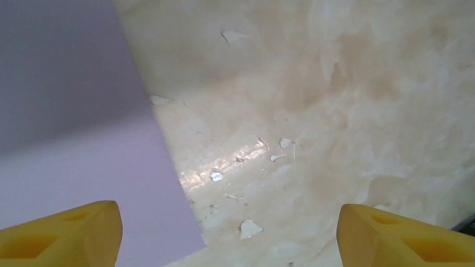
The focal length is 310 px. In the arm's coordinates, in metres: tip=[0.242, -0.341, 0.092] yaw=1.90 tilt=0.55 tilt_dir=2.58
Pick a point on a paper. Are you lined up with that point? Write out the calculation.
Paper: at (56, 110)
Where the gripper would land: (164, 154)
Error right in the image ≈ -0.049 m
Error up in the image ≈ 0.026 m
Image right, in the arm's axes = (cos(yaw), sin(yaw)) = (cos(1.90), sin(1.90)) = (-0.323, 0.946)
Image up, in the arm's axes = (-sin(yaw), cos(yaw)) = (-0.946, -0.323)
Move = error right * image right + error up * image up = -0.049 * (-0.323, 0.946) + 0.026 * (-0.946, -0.323) = (-0.009, -0.055) m
Goal = tip + move = (0.242, -0.341) + (-0.009, -0.055) = (0.233, -0.396) m
Length of the move = sqrt((-0.009)^2 + (-0.055)^2) = 0.056 m
Lined up (within 0.02 m)? 0.056 >= 0.02, so no
